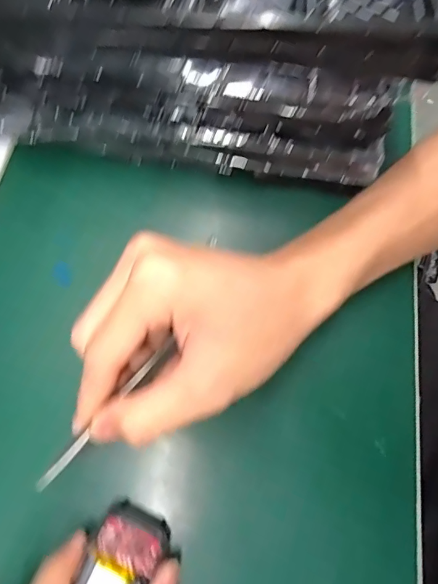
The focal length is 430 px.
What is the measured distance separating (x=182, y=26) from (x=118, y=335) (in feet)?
0.52

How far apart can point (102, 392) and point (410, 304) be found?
7.96 inches

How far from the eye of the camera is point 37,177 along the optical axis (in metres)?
0.31

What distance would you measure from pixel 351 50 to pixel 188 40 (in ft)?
0.28

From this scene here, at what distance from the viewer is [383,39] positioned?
20.7 cm

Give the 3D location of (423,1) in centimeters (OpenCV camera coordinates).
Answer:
(11.4, -16.5, 22.0)

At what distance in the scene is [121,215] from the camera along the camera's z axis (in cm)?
33.7

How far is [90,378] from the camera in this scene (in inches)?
8.17

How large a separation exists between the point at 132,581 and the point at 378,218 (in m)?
0.22

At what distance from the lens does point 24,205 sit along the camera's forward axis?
0.32 m

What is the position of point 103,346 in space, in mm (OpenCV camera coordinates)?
(-53, 21, 201)

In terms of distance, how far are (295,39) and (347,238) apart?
11.0cm

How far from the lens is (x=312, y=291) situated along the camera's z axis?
22.5 cm

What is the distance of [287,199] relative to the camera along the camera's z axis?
1.033ft

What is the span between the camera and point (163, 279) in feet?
0.64

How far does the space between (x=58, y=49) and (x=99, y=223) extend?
142 mm

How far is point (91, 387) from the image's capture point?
0.687 feet

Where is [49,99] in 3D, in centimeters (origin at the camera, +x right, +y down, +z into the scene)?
(-10.9, -12.6, 25.5)
